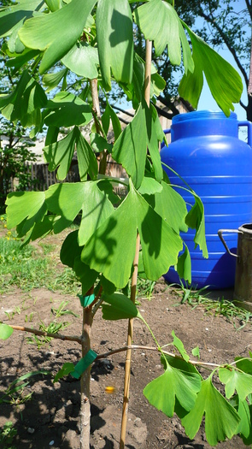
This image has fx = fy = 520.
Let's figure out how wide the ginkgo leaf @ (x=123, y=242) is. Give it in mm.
99 mm.

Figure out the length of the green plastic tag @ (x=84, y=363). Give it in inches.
1.7 in.

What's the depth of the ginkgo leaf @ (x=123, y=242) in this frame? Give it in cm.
54.2 cm.

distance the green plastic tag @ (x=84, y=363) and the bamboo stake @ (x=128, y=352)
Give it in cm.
6.3 cm.

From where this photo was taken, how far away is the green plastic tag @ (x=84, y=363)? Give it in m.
0.702 m.

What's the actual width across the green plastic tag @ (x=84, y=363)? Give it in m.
0.014 m.

